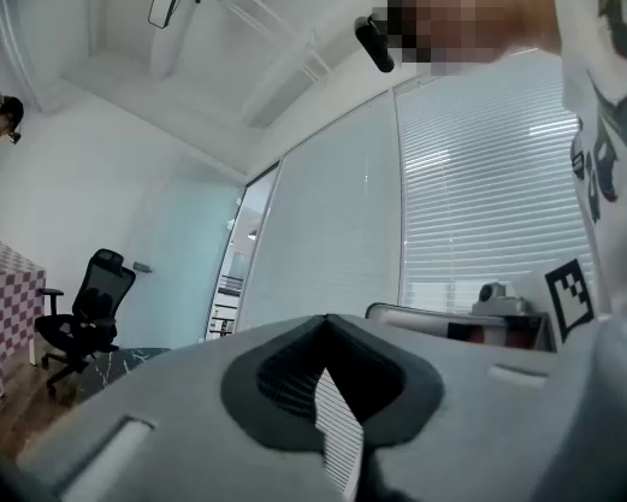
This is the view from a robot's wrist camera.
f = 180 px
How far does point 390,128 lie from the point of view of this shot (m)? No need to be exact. approximately 0.8m
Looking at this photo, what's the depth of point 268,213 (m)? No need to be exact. approximately 1.5m
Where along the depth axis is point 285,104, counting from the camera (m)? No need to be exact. approximately 2.2m
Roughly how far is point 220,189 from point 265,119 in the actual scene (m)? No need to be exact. approximately 1.4m
